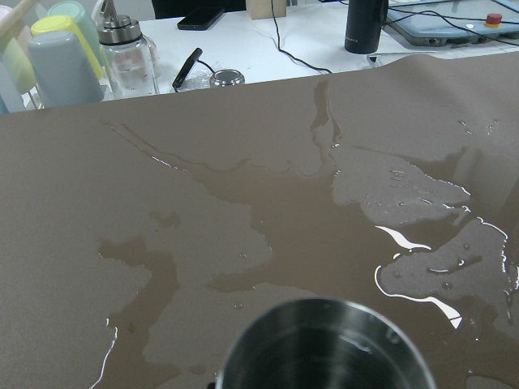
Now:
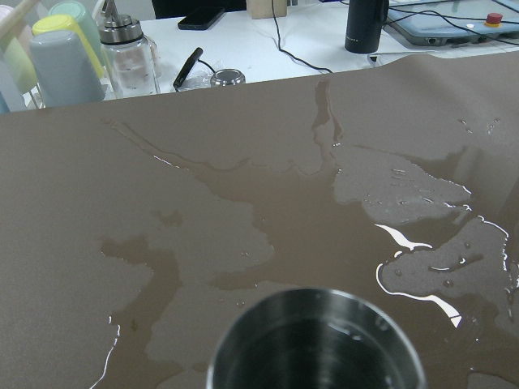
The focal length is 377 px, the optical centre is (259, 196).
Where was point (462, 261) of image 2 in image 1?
[461, 263]
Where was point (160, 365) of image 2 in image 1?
[157, 368]
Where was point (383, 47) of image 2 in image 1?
[383, 47]
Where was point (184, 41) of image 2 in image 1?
[183, 42]
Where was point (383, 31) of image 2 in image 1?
[383, 31]
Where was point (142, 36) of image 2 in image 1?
[141, 37]
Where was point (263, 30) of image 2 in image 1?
[262, 30]
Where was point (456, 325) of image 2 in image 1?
[455, 327]
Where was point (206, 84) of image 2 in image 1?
[205, 85]
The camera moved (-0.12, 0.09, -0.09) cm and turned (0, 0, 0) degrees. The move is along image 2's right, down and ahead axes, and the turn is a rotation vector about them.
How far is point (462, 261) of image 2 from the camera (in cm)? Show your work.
In image 1: (461, 263)
Lens distortion: small
With the camera's turn undone = (461, 263) rotated by (0, 0, 0) degrees = (461, 263)
Disparity in y = 263 - 261 = 2 px, too small to triangulate
Depth ≈ 24.9 cm
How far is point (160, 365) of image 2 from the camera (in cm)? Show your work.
In image 1: (157, 368)
Lens distortion: small
With the camera's turn undone = (157, 368) rotated by (0, 0, 0) degrees = (157, 368)
Disparity in x = 157 - 160 = -3 px, too small to triangulate
Depth ≈ 20.4 cm
